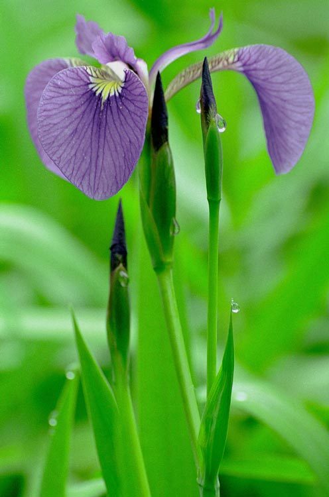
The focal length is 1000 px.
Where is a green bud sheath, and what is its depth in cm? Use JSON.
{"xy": [158, 187], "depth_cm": 29.7}
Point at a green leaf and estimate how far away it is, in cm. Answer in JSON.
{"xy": [217, 418], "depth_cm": 28.8}
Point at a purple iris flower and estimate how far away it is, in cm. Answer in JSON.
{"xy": [121, 104], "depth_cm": 29.1}
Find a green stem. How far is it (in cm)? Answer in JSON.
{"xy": [179, 356], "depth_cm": 29.4}
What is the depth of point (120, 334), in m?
0.307
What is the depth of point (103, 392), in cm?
31.3
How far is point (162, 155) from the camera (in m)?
0.295
